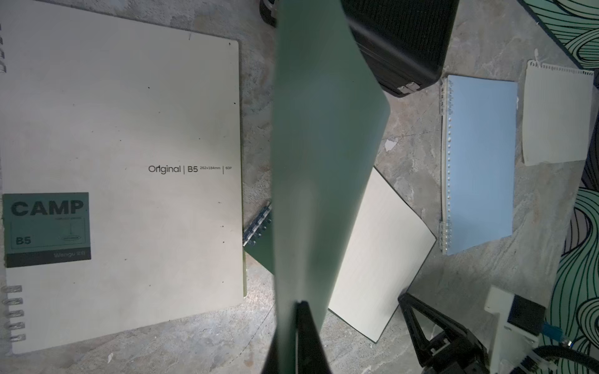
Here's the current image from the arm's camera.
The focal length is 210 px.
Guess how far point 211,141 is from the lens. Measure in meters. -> 0.219 meters
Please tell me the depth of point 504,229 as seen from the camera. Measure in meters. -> 0.394 meters
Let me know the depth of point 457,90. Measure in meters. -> 0.326 meters
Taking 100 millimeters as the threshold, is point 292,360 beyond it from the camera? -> No
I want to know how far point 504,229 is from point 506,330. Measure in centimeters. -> 23.1 centimeters
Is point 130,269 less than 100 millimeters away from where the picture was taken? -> No
